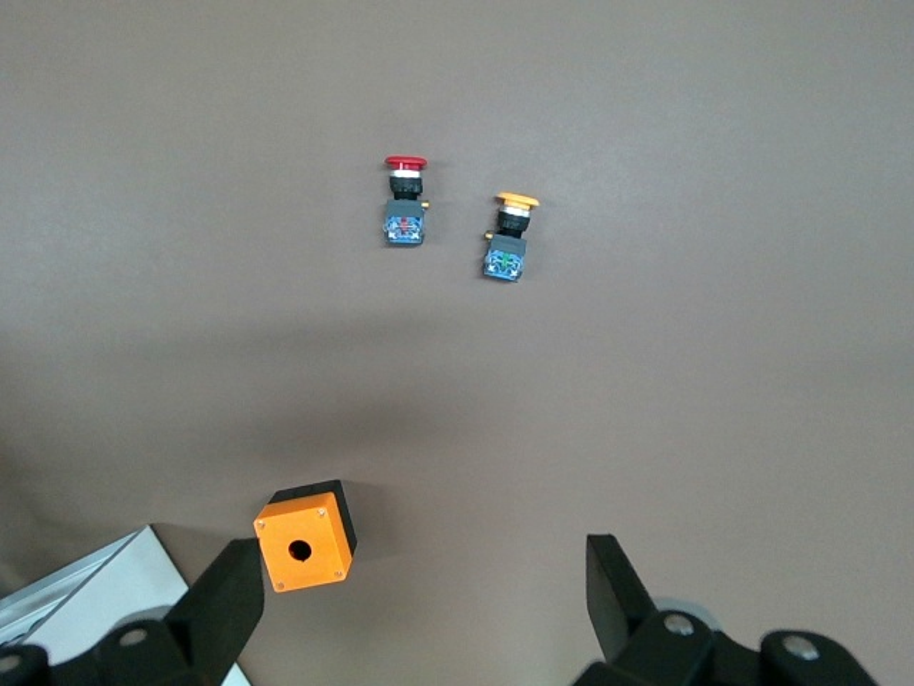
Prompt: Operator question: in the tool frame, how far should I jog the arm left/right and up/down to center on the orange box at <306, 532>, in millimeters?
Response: Left: 131 mm, down: 156 mm

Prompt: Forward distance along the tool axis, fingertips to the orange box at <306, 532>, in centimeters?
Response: 33.9 cm

